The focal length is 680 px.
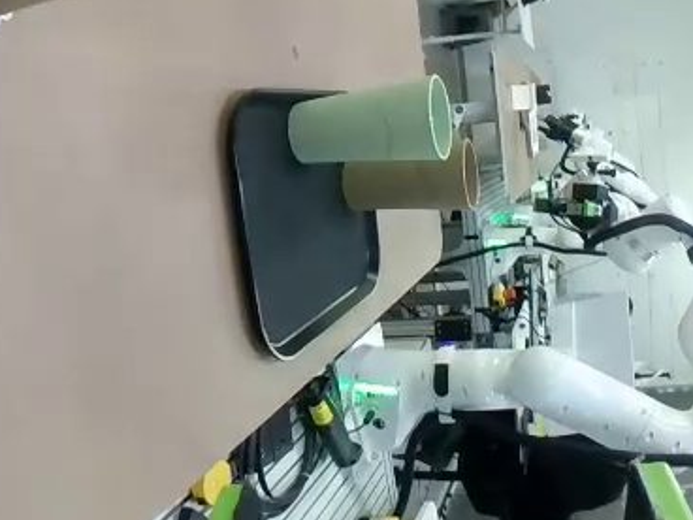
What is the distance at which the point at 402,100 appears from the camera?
2.113ft

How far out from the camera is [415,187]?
794 millimetres

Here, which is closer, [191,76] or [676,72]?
[191,76]

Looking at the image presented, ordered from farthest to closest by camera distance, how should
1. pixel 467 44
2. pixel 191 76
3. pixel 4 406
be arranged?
pixel 467 44
pixel 191 76
pixel 4 406

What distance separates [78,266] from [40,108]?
0.340 ft

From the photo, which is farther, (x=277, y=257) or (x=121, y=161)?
(x=277, y=257)

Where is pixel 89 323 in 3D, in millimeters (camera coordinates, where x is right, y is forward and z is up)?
(-170, 428, -42)

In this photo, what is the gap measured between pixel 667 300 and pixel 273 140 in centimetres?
544.5

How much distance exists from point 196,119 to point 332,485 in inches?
29.56

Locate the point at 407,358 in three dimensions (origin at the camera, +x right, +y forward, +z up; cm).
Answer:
(10.6, 119.3, -17.5)

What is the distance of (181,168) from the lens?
1.753 ft

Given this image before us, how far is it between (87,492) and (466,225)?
7.550ft

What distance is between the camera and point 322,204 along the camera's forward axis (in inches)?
30.78

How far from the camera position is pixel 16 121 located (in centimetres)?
37.2

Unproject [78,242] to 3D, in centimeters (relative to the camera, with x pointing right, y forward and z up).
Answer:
(-17.5, 42.2, 1.1)

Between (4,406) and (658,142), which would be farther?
(658,142)

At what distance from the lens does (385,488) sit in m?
1.342

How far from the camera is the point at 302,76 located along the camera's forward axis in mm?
749

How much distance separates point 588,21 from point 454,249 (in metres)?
3.672

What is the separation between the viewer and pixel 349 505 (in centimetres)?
116.9

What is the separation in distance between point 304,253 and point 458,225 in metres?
2.132

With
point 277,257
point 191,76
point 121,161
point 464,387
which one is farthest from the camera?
point 464,387

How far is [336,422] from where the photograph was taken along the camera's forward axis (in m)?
1.040
